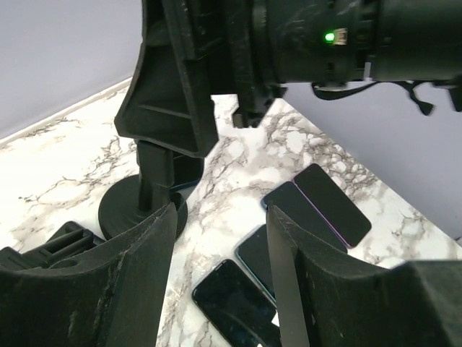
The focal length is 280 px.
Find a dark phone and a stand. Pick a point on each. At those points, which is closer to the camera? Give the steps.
Dark phone: pixel (228, 298), depth ≈ 34.9 cm
Stand: pixel (167, 171), depth ≈ 20.1 cm
Depths: 20.1 < 34.9
Closer: stand
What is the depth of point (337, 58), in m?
0.132
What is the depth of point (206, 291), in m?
0.346
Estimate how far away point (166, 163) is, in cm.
19.7
